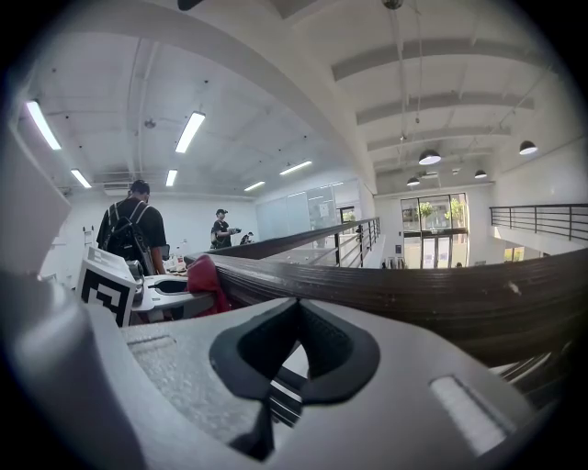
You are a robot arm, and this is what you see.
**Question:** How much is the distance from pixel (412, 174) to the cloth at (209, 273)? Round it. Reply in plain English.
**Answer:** They're about 7.6 meters apart.

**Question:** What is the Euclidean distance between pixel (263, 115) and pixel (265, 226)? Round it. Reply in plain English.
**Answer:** Somewhere around 4.7 meters.

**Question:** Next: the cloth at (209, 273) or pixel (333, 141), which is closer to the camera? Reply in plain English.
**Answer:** The cloth at (209, 273) is nearer the lens.

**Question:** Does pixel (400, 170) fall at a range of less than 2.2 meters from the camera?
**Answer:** no

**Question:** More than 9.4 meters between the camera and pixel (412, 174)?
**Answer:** no

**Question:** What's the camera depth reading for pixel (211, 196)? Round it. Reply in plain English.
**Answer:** 5.3 meters, roughly.

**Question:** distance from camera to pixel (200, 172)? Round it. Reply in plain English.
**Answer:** 4.6 meters.

